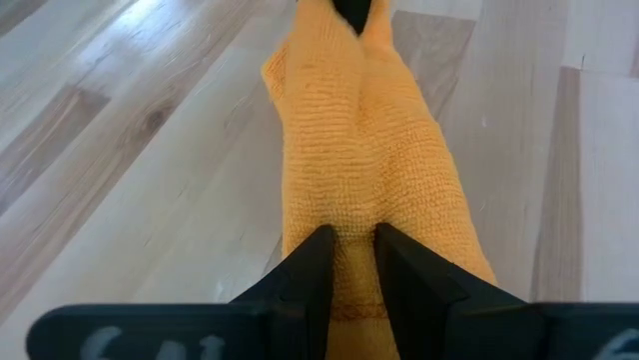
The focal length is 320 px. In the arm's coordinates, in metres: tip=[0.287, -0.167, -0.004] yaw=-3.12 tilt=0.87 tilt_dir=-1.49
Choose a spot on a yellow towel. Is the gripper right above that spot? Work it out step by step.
Yellow towel: at (371, 173)
Where the gripper would land: (352, 239)
Gap right in the image ≈ 0.007 m
Gap up in the image ≈ 0.017 m
Image right, in the arm's axes = (cos(yaw), sin(yaw)) = (cos(-3.12), sin(-3.12)) = (-1.000, -0.022)
Image up, in the arm's axes = (-sin(yaw), cos(yaw)) = (0.022, -1.000)
Move = gap right * image right + gap up * image up = 0.007 * (-1.000, -0.022) + 0.017 * (0.022, -1.000) = (-0.007, -0.017) m
Goal = tip + move = (0.287, -0.167) + (-0.007, -0.017) = (0.280, -0.184) m
Length of the move = sqrt((-0.007)^2 + (-0.017)^2) = 0.018 m
Lined up (within 0.02 m)? 0.018 < 0.02, so yes
